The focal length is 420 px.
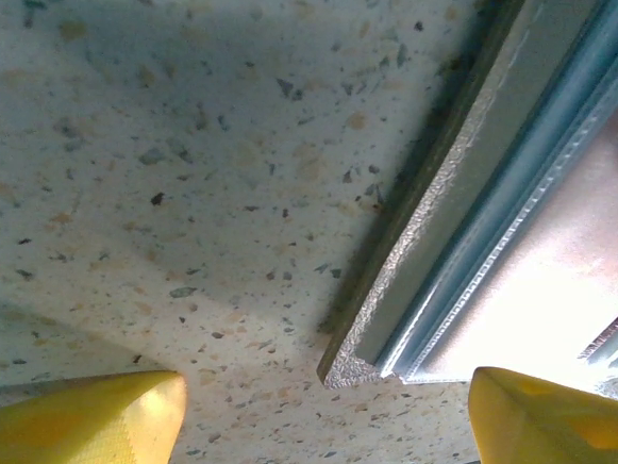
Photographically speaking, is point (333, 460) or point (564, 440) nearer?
point (564, 440)

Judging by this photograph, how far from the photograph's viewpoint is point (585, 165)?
0.221 feet

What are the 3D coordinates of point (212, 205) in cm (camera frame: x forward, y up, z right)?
(6.7, 0.4, -1.6)

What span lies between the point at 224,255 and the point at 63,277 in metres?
0.03

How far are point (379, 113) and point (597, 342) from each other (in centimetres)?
9.1

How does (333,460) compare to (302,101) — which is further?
(333,460)

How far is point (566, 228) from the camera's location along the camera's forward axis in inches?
2.99

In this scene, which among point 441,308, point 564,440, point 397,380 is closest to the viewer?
point 564,440

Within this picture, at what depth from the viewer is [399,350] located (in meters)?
0.09

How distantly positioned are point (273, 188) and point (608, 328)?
0.10 m

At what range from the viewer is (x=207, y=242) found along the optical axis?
7.1 cm

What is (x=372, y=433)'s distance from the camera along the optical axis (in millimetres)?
128

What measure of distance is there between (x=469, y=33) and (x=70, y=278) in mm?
73

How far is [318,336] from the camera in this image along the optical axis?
0.09 m

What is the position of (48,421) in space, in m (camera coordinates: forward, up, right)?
(0.069, -0.032, -0.044)

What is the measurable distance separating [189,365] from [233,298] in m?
0.02

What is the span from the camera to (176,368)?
8.8 centimetres

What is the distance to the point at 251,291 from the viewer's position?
0.262 ft

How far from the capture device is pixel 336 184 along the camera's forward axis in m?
0.07

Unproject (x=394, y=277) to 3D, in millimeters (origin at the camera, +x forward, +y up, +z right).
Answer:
(79, -9, 16)

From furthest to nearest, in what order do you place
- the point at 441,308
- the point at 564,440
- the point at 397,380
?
the point at 397,380 → the point at 441,308 → the point at 564,440

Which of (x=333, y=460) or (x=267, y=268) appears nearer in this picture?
(x=267, y=268)

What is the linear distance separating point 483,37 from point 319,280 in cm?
5.0
